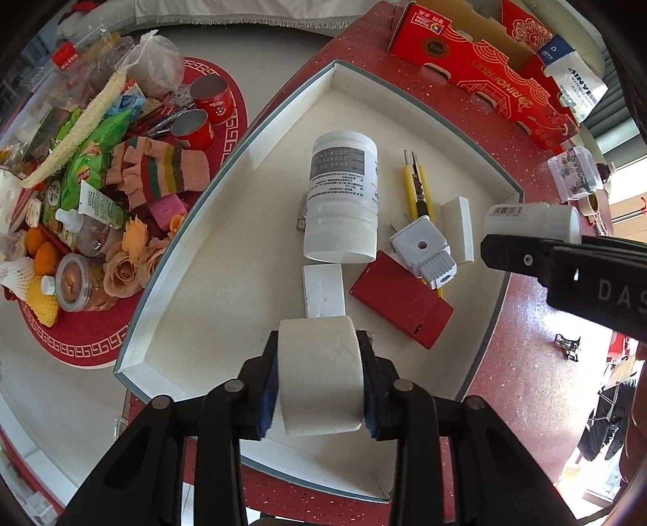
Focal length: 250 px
From where the picture was taken, the spot at pixel (292,363) is about 7.7cm away.
From where the picture was taken, the spot at pixel (252,295) is about 15.6cm away.
From where the picture was taken, the spot at pixel (183,283) is about 15.0cm away.
From where the picture was taken, the spot at pixel (464,262) is about 15.9cm away.
From where the picture was taken, the spot at pixel (519,228) is about 9.4cm away.
